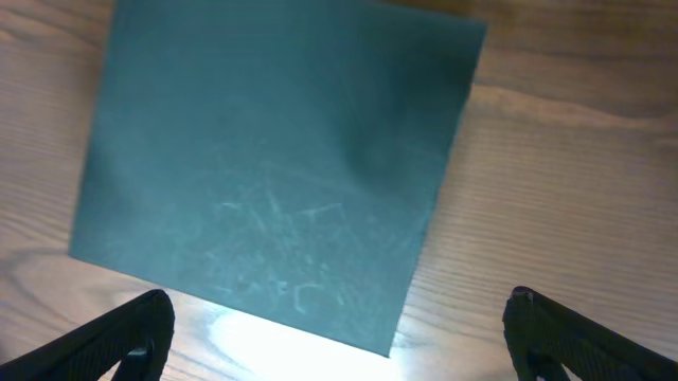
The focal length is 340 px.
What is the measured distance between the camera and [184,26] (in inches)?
7.59

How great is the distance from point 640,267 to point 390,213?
19.8 centimetres

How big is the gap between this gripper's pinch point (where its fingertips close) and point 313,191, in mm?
98

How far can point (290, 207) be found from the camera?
0.618 ft

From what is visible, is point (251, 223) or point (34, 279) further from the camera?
point (34, 279)

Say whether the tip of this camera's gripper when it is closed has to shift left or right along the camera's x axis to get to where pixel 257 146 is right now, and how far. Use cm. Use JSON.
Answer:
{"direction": "left", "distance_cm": 4.2}

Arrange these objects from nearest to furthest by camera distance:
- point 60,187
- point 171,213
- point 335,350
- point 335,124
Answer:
point 335,124
point 171,213
point 335,350
point 60,187

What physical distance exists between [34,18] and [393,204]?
0.35m

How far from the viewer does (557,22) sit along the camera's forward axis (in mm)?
231

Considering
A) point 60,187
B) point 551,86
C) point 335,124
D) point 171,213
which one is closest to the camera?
point 335,124

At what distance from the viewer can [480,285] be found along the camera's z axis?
25.9cm

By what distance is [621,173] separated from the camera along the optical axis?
0.769 ft

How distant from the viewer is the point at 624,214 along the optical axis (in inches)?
9.33

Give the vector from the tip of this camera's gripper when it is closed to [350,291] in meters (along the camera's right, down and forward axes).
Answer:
(0.008, 0.022, 0.095)

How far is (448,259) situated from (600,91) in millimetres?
155

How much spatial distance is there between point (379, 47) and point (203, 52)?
0.318 ft

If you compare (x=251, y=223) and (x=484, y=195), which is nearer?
(x=251, y=223)

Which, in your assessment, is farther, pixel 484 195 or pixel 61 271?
pixel 61 271

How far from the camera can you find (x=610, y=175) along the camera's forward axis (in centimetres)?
23.6

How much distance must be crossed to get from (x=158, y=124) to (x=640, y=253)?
1.074ft

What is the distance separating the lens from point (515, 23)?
235mm

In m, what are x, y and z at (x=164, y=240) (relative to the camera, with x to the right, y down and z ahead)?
(-0.102, 0.031, 0.203)

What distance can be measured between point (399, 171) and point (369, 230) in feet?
0.12

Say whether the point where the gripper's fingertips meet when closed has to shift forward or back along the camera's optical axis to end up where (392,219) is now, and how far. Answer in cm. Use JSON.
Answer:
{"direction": "forward", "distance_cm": 8.7}

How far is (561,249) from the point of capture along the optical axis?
9.70 inches

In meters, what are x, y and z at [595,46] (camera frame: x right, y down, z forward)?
(0.175, -0.096, 0.229)

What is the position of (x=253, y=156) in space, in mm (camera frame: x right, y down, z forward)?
(-45, -18, 188)
